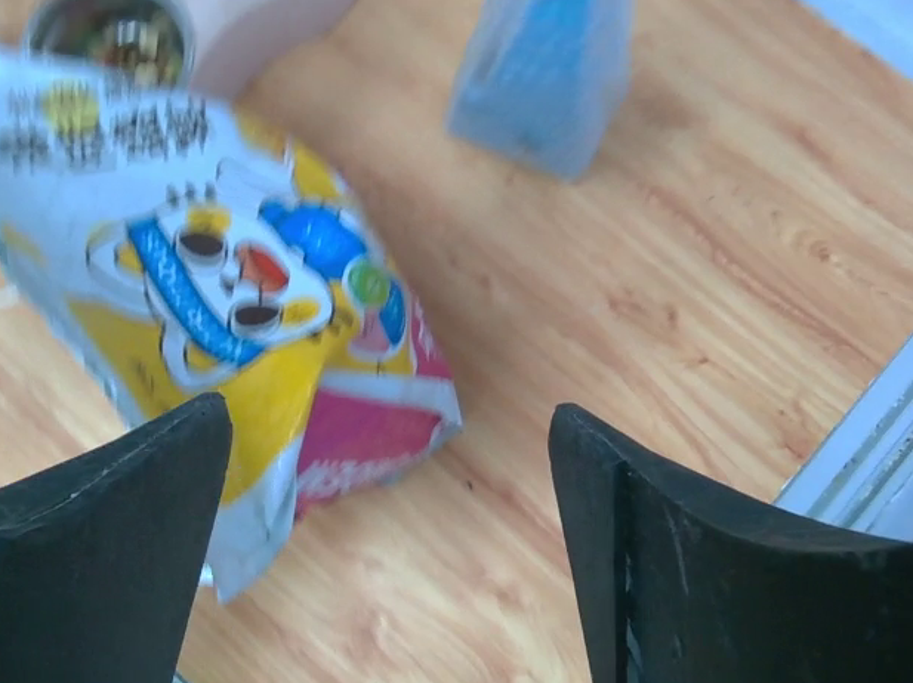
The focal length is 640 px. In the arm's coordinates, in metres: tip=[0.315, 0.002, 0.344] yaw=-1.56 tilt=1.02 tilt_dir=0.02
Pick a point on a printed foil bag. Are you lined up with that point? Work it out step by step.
Printed foil bag: at (176, 231)
Going straight down, the gripper lands at: (415, 420)
Offset right in the image: about -0.114 m
Offset up in the image: about 0.091 m
Image right, in the arm's axes = (cos(yaw), sin(yaw)) = (cos(-1.56), sin(-1.56)) = (0.011, -1.000)
Image up, in the arm's axes = (-sin(yaw), cos(yaw)) = (1.000, 0.011)
Move = offset right * image right + offset up * image up = -0.114 * (0.011, -1.000) + 0.091 * (1.000, 0.011) = (0.090, 0.115) m
Goal = tip + move = (0.315, 0.002) + (0.090, 0.115) = (0.405, 0.117) m
Distance to move = sqrt(0.090^2 + 0.115^2) = 0.146 m
Lined up (within 0.02 m)? 0.146 >= 0.02, so no
